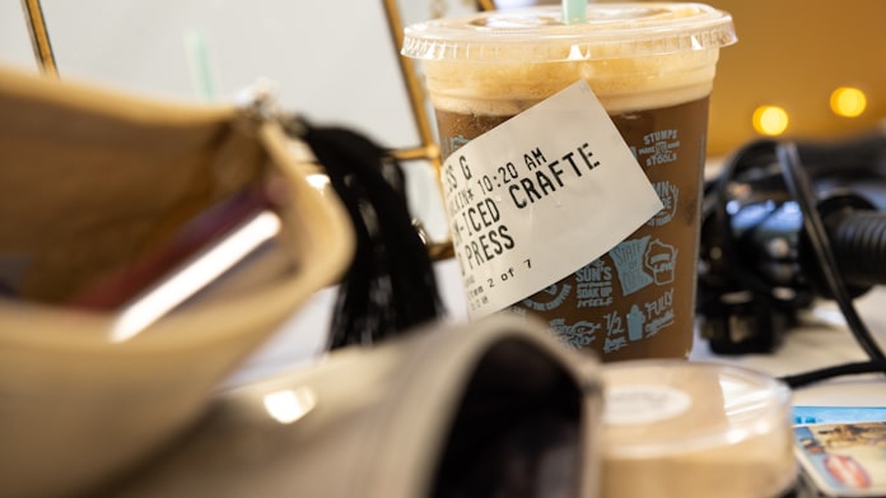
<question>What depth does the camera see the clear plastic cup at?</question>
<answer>61.2 centimetres</answer>
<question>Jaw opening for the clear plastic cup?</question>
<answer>8.4 centimetres</answer>
